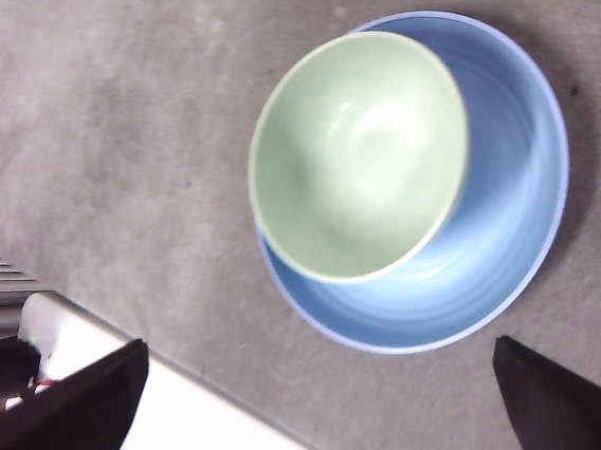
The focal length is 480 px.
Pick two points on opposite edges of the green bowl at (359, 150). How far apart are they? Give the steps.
Physical span ≈ 13.7 cm
Edge pixels: (358, 33), (358, 280)
Apparent span = 280 - 33 = 247 px
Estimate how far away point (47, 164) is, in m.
0.548
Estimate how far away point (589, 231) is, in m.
0.248
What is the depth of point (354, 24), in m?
0.334
